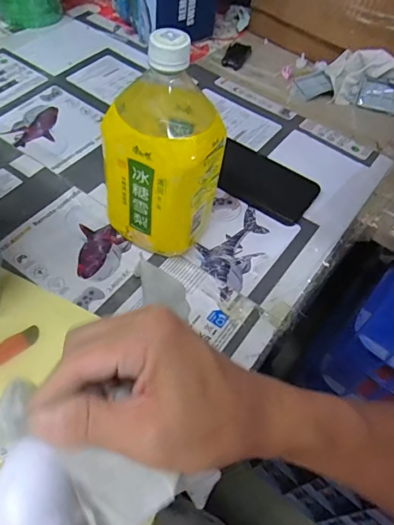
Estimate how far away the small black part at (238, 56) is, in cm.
67.9
